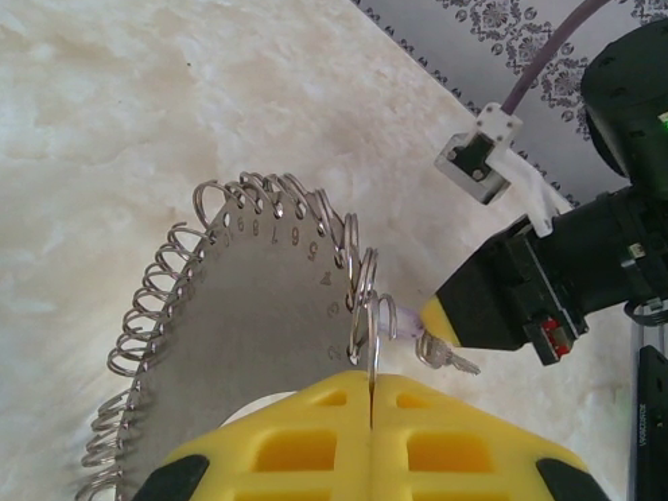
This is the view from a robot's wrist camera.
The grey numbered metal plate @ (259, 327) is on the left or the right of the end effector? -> left
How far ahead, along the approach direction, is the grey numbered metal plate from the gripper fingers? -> 4.3 centimeters
